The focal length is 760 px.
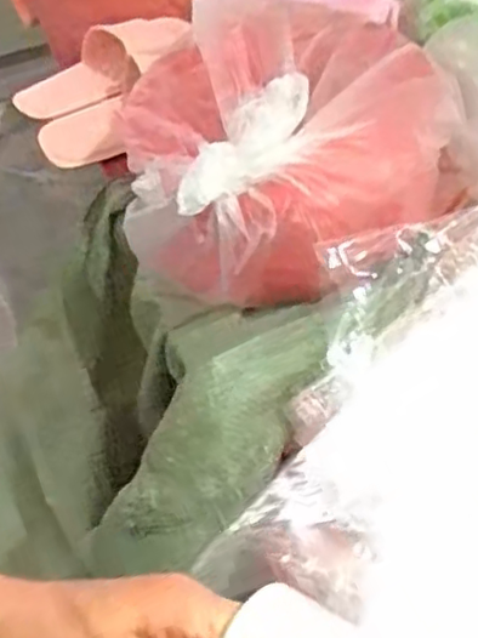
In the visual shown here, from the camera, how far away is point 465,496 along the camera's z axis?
0.499 metres

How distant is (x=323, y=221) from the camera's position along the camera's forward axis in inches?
22.53

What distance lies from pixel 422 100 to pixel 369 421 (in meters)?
0.255

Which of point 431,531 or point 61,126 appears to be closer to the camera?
point 431,531

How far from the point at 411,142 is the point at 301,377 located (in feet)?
0.648

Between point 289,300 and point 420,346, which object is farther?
point 289,300

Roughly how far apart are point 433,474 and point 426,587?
0.076 meters

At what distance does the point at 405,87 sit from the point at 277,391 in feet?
0.845

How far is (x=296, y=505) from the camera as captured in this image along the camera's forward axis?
0.397 metres

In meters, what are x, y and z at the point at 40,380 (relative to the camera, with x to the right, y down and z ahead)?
(-0.212, 0.066, 0.814)

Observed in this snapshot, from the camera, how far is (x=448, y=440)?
0.512 metres

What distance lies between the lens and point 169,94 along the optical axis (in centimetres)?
67.4

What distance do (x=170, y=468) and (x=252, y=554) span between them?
0.191 meters

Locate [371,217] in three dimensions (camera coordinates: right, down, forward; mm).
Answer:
(103, -78, 588)

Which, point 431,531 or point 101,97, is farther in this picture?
point 101,97

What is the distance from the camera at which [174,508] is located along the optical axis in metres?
0.544

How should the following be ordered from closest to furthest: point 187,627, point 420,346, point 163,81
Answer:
point 187,627, point 420,346, point 163,81

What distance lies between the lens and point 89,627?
275 mm

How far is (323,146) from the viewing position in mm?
551

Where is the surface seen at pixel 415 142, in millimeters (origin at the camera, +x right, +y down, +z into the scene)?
(135, -134, 583)

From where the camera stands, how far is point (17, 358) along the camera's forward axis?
862 millimetres

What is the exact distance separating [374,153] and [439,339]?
5.66 inches

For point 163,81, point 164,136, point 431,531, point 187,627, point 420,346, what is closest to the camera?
point 187,627
